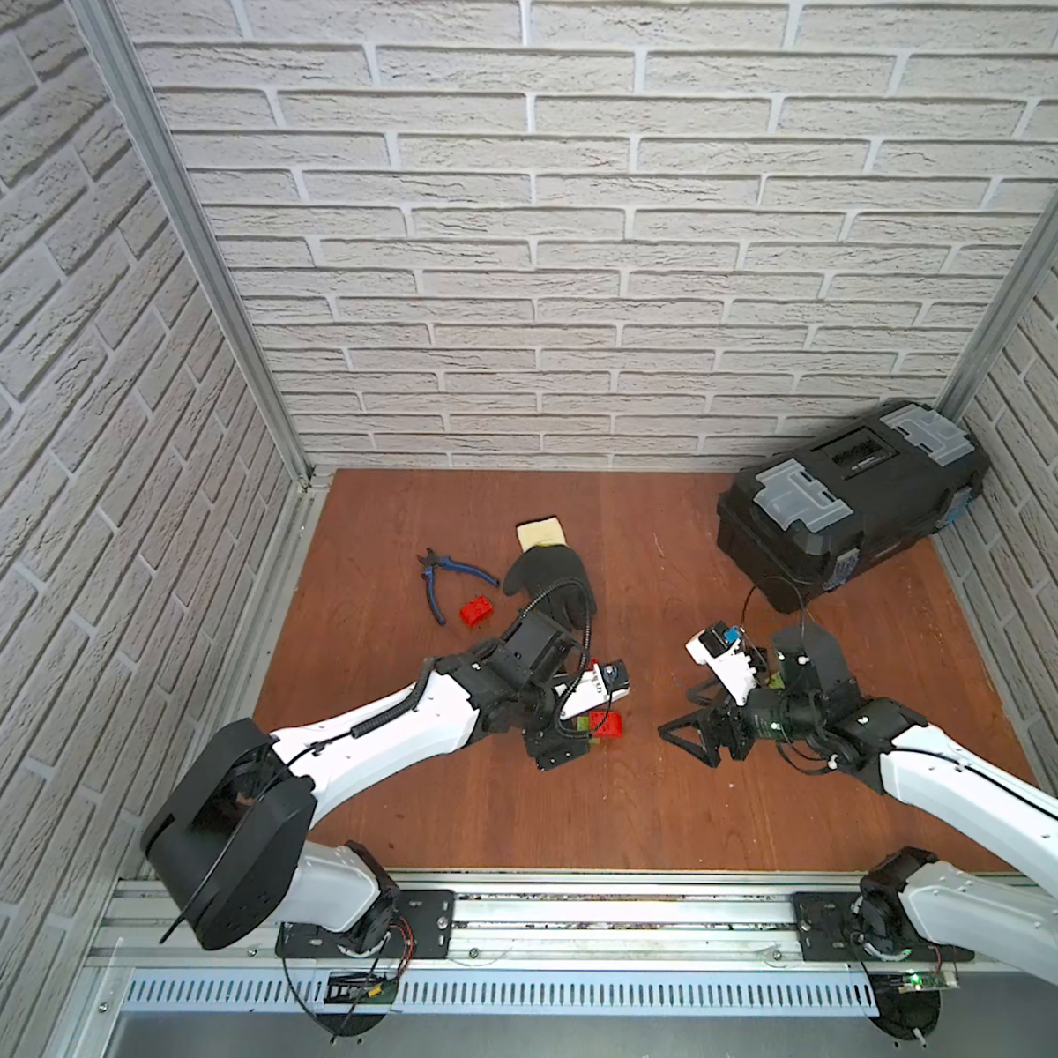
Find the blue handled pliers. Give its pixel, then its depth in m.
(431, 562), 1.075 m
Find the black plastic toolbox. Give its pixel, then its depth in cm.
(803, 520), 92.5 cm
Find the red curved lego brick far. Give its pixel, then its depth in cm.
(479, 609), 101.4 cm
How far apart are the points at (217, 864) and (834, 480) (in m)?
0.902
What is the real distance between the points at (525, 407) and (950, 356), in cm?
73.5
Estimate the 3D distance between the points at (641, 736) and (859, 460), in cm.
54.5
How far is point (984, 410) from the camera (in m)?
1.066
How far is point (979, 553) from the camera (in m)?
1.077
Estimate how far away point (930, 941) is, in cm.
62.7
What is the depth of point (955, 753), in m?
0.559
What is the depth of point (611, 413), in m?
1.173
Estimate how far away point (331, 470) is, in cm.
125.1
